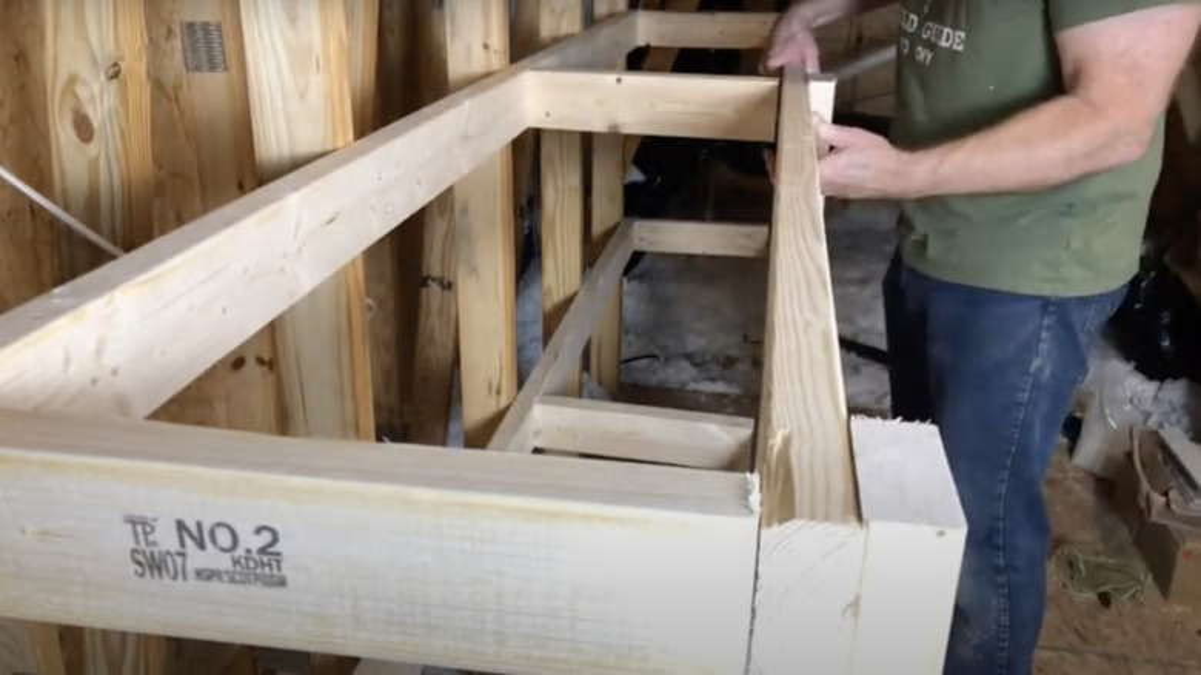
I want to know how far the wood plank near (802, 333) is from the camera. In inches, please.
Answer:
Depth: 55.1 inches.
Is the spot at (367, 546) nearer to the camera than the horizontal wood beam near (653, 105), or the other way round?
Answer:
The spot at (367, 546) is nearer the lens.
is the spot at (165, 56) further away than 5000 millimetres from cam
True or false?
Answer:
False.
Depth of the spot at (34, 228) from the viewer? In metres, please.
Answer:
Maybe 1.933 metres.
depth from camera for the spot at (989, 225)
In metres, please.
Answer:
It's 2.116 metres away.
